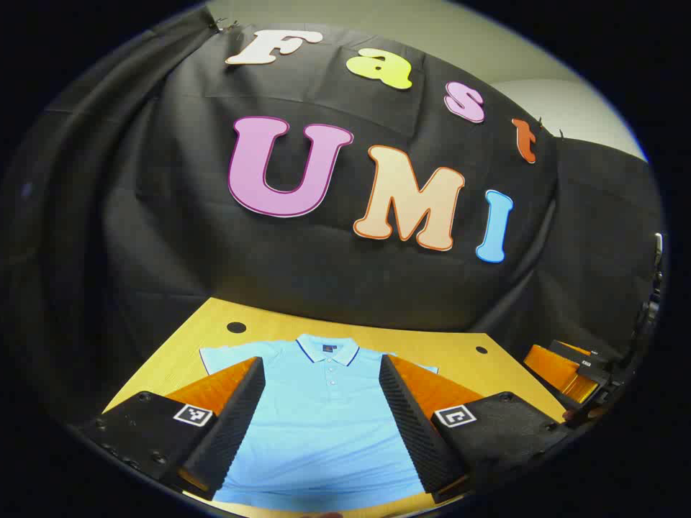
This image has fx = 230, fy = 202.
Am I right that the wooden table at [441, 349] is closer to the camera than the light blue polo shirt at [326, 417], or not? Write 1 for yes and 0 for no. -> 0
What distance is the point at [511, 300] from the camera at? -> The camera is 773 mm from the point at [511, 300].
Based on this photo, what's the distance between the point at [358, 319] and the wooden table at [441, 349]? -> 296 mm or so.
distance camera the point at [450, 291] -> 717 mm.
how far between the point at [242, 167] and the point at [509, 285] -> It's about 1044 mm.
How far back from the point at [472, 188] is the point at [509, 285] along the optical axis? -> by 136 mm
